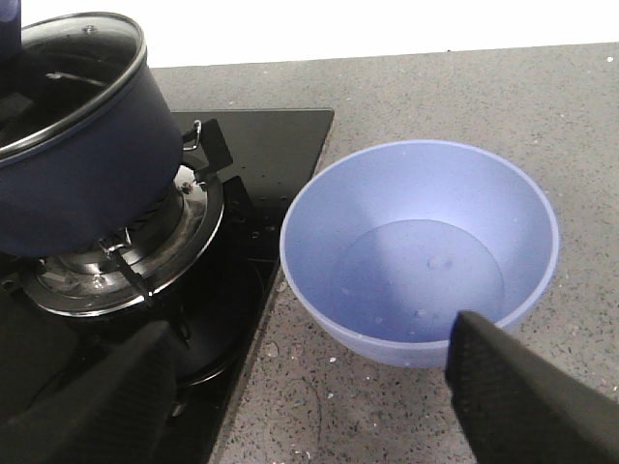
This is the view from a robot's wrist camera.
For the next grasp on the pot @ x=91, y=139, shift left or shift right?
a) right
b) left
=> b) left
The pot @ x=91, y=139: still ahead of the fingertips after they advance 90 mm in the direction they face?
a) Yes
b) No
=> a) Yes
